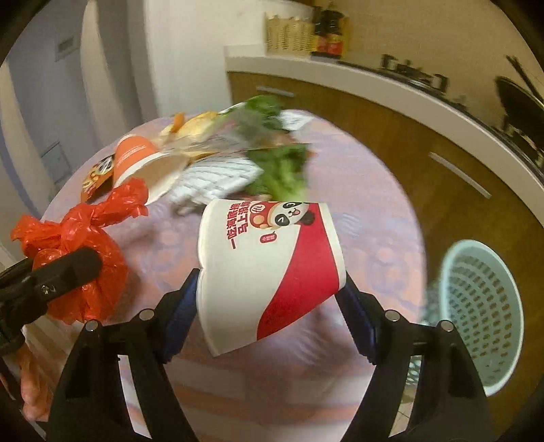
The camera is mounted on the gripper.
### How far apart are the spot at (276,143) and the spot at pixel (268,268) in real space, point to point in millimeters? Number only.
163

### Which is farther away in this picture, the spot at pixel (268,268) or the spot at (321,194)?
spot at (321,194)

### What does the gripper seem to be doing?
holding a red and white item

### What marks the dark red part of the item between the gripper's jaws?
small white markings

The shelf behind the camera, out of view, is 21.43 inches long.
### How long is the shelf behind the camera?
21.43 inches

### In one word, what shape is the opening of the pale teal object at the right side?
round

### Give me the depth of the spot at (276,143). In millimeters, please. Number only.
217

